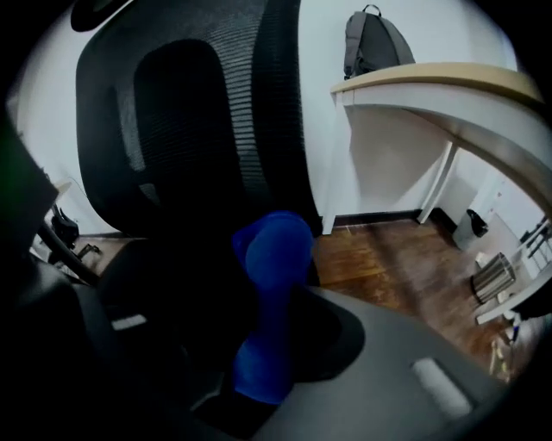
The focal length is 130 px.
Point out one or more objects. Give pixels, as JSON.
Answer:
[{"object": "soft blue cloth", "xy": [274, 251]}]

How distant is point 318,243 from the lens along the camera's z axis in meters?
0.596

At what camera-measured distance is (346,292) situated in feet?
1.352
